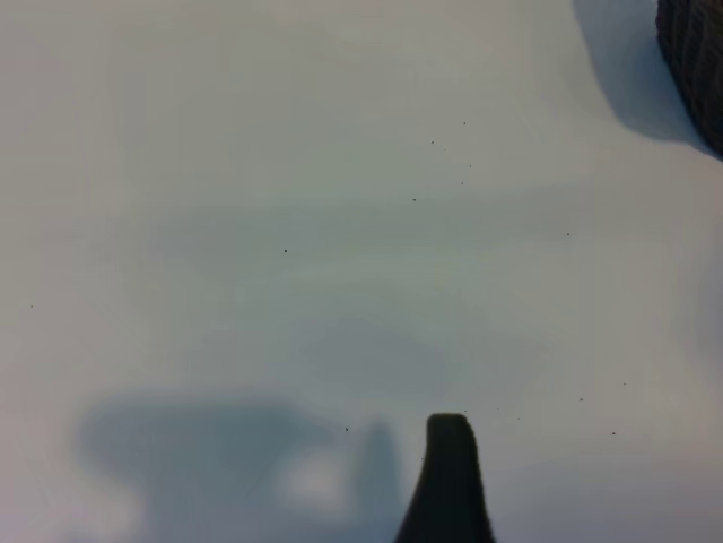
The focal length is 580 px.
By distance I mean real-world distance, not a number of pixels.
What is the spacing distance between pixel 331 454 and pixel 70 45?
0.368 m

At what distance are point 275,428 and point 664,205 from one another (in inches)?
11.07

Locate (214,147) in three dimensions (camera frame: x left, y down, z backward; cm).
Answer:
(10.7, -7.5, -40.3)

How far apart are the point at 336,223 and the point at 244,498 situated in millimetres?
168

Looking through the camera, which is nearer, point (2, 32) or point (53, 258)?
point (53, 258)

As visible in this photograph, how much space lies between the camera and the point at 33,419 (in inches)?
12.30

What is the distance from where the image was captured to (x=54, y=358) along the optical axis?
1.080ft

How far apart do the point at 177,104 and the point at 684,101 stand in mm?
365

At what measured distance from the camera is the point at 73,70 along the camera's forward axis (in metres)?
0.439

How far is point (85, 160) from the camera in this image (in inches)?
15.66

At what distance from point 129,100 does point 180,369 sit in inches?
8.38

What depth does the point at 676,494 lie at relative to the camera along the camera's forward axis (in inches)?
11.66

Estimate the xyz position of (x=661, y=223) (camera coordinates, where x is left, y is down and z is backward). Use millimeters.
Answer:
(-187, -21, -375)

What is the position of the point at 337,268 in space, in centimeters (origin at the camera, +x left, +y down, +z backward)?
(1.9, 0.7, -35.7)

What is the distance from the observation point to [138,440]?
12.08 inches

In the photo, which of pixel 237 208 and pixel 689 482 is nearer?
pixel 689 482

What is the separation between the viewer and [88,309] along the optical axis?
0.344 meters

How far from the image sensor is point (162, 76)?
436 millimetres

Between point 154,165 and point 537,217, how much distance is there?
0.256m

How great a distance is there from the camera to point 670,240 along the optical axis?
36.9 cm
